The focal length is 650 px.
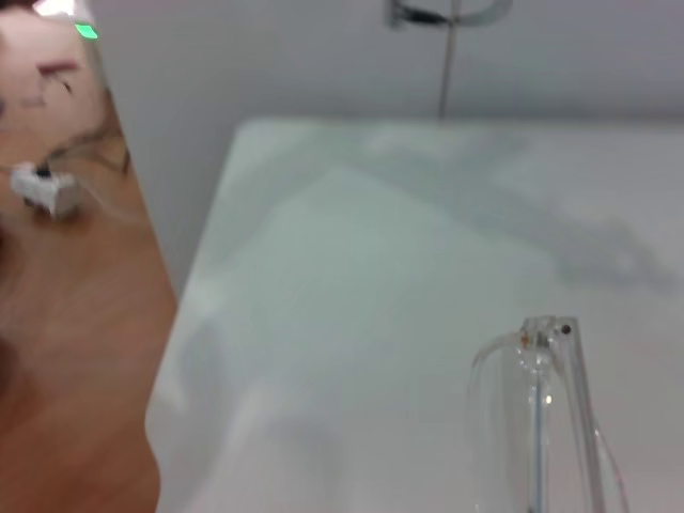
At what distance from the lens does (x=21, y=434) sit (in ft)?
4.262

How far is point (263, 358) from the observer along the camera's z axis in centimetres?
49.7

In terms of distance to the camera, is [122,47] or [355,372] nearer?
[355,372]

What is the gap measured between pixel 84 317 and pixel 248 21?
1064 millimetres

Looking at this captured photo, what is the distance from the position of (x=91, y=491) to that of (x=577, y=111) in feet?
3.491

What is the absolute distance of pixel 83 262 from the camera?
1.674m

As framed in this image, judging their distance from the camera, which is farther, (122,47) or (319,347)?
(122,47)

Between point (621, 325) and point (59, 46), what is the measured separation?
2.626m

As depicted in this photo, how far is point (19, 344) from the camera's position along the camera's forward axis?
146.8 centimetres

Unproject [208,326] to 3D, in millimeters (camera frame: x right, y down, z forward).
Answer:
(-112, 54, 520)

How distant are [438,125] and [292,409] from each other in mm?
413

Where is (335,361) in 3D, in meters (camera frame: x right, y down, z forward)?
(-0.011, 0.079, 0.495)

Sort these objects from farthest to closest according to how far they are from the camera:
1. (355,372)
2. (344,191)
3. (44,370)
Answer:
(44,370), (344,191), (355,372)

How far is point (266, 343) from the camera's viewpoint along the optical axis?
0.508 meters

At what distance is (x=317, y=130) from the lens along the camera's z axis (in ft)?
2.418

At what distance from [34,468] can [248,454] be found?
1.005 meters

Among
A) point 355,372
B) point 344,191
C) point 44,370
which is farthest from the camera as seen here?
point 44,370

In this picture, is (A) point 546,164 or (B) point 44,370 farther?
(B) point 44,370

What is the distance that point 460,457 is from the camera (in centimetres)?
43.7

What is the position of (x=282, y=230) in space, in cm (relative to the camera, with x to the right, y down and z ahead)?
(-6.3, -2.7, 60.8)

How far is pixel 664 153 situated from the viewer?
0.716m

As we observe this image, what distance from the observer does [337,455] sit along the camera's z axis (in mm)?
437

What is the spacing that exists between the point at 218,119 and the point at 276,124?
0.263ft
